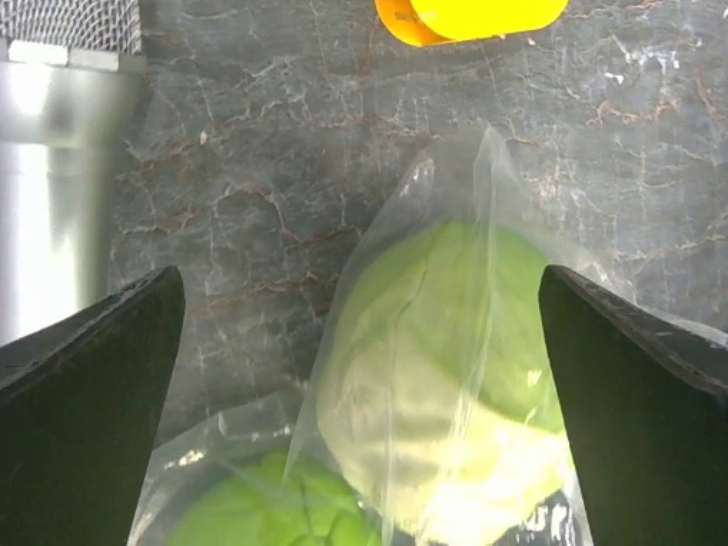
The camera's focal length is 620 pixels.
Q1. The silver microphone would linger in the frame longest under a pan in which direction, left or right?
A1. left

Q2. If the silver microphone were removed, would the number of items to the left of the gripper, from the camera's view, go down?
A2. yes

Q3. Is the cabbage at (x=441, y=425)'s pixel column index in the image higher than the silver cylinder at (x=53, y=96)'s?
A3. yes

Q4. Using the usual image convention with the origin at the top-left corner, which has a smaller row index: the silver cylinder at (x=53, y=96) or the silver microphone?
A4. the silver microphone

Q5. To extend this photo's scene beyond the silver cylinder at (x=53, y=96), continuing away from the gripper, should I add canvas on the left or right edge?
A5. left

